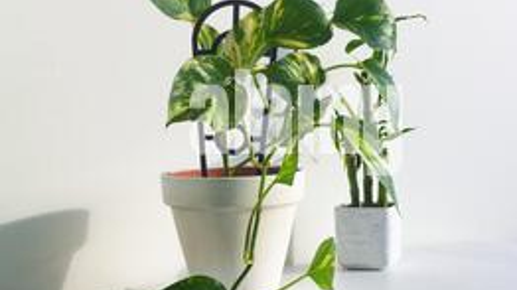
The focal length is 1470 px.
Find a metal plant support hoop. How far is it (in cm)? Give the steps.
Pixel: (212, 52)
Edge pixels: (208, 176), (225, 0)
Apparent span = √((225 − 208)² + (176 − 0)²) = 177 px
Physical span ≈ 18.8 cm
Depth = focal length × physical span ÷ apparent span = 1470 × 18.8 ÷ 177 = 156.1 cm
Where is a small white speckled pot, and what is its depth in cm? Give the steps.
Pixel: (368, 237)
Edge pixels: (336, 219), (399, 255)
Apparent span = √((399 − 336)² + (255 − 219)²) = 73 px
Physical span ≈ 8.4 cm
Depth = focal length × physical span ÷ apparent span = 1470 × 8.4 ÷ 73 = 169.2 cm
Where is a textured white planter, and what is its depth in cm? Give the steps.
Pixel: (227, 227)
Edge pixels: (162, 180), (285, 263)
Apparent span = √((285 − 162)² + (263 − 180)²) = 148 px
Physical span ≈ 15.2 cm
Depth = focal length × physical span ÷ apparent span = 1470 × 15.2 ÷ 148 = 151.0 cm
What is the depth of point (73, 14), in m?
1.675
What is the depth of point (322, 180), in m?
1.873
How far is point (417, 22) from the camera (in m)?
1.939
